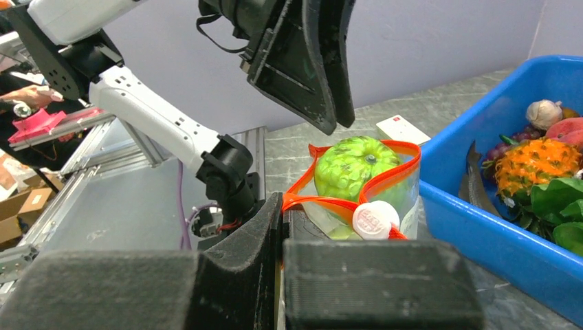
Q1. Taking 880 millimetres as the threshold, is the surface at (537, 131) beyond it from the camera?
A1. no

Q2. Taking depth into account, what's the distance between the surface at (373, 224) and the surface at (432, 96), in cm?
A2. 70.7 centimetres

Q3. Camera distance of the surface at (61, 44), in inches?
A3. It's roughly 15.5 inches from the lens.

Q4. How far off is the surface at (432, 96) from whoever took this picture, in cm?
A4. Around 72.2 centimetres.

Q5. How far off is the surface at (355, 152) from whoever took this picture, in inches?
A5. 9.1 inches, roughly.

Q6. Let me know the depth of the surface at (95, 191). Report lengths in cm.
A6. I'd estimate 76.6 centimetres.

